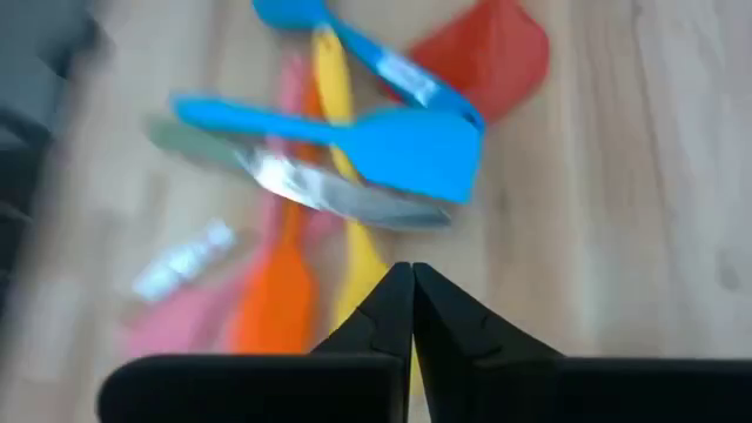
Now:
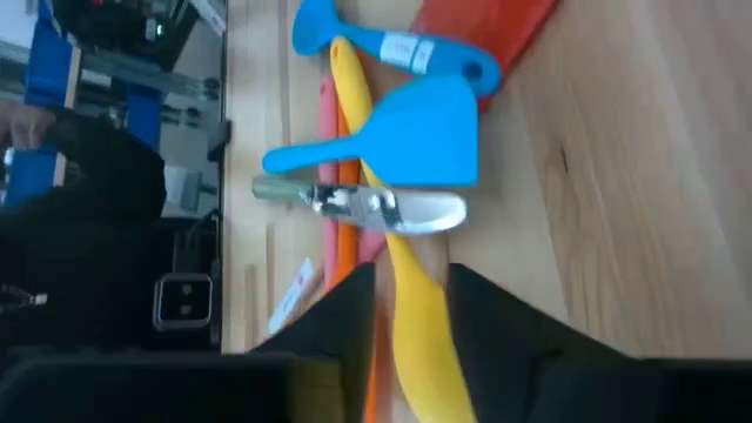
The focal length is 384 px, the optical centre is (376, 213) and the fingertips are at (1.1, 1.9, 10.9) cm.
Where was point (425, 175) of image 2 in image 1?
[418, 184]
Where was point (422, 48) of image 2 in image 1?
[427, 85]
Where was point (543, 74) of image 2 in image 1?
[508, 139]
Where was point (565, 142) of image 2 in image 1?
[510, 193]
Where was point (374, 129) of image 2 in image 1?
[369, 130]
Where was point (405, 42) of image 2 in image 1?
[410, 72]
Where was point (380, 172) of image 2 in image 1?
[362, 167]
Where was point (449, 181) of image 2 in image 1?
[440, 195]
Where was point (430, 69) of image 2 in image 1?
[432, 104]
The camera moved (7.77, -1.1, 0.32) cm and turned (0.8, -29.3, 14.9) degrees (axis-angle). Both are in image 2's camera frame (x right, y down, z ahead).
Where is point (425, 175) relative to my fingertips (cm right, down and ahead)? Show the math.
Same point in image 1: (418, 184)
Lens distortion: small
Without the rotation = (418, 184) rotated by (-0.8, 29.3, -14.9) degrees = (636, 142)
Disparity in x = 636 − 425 = 211 px
Pixels from centre = 636 − 376 = 260 px
Depth = (focal length × move right − pixels from centre × move ahead) / disparity = (384 × 7.77 − 260 × 0.32) / 211 = (2983.68 − 83.2) / 211 = 2900.48 / 211 = 13.7 cm
Right of the camera = (x − centre x) × depth / focal length = (425 − 376) × 13.7 / 384 = 1.7 cm
Down from the camera = (y − centre y) × depth / focal length = (175 − 213) × 13.7 / 384 = -1.4 cm
From the fingertips = (right, down, depth) − fingertips = (1.7, -1.4, 13.7) − (1.1, 1.9, 10.9) = (0.6, -3.3, 2.8) cm
Is that point where the fingertips would close? no
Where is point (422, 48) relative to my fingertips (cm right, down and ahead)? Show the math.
Same point in image 1: (427, 85)
Lens distortion: small
Without the rotation = (427, 85) rotated by (-0.8, 29.3, -14.9) degrees = (614, 26)
Disparity in x = 614 − 422 = 192 px
Pixels from centre = 614 − 376 = 238 px
Depth = (focal length × move right − pixels from centre × move ahead) / disparity = (384 × 7.77 − 238 × 0.32) / 192 = (2983.68 − 76.16) / 192 = 2907.52 / 192 = 15.1 cm
Right of the camera = (x − centre x) × depth / focal length = (422 − 376) × 15.1 / 384 = 1.8 cm
Down from the camera = (y − centre y) × depth / focal length = (48 − 213) × 15.1 / 384 = -6.5 cm
From the fingertips = (right, down, depth) − fingertips = (1.8, -6.5, 15.1) − (1.1, 1.9, 10.9) = (0.7, -8.4, 4.2) cm
Is that point where the fingertips would close? no
